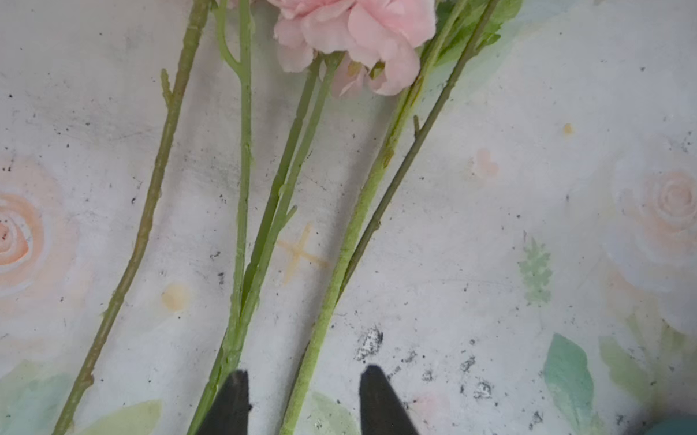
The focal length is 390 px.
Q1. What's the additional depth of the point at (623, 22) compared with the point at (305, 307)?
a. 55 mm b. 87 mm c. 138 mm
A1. a

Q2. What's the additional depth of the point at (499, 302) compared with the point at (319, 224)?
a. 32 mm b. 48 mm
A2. a

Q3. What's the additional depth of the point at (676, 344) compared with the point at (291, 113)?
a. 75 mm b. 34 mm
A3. a

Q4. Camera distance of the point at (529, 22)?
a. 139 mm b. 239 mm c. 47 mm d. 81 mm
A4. b

